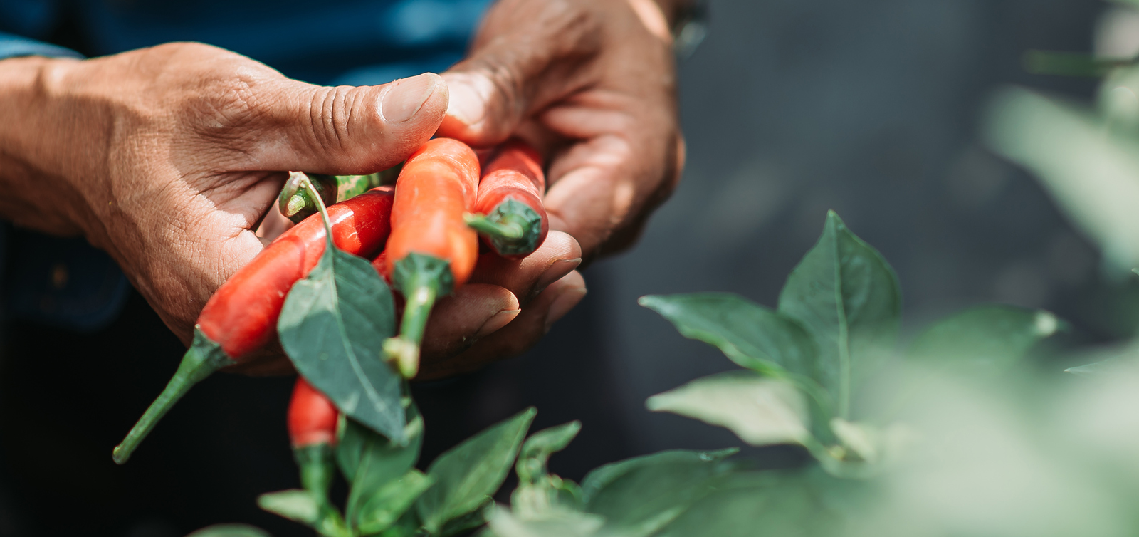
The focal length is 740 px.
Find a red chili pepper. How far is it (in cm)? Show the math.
Pixel: (265, 299)
Edges: (114, 451), (390, 187)
Apparent size = sqrt((390 - 114)^2 + (451 - 187)^2) = 382 px
Physical size: about 13.0 cm
Depth = focal length * physical size / apparent size = 740 * 13.0 / 382 = 25.2 cm
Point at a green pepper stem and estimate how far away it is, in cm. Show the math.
Pixel: (176, 390)
Edges: (115, 462), (216, 343)
Apparent size = sqrt((216 - 115)^2 + (462 - 343)^2) = 156 px
Physical size: about 5.0 cm
Depth = focal length * physical size / apparent size = 740 * 5.0 / 156 = 23.7 cm
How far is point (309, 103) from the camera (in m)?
0.326
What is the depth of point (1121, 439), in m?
0.134
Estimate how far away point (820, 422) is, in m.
0.181
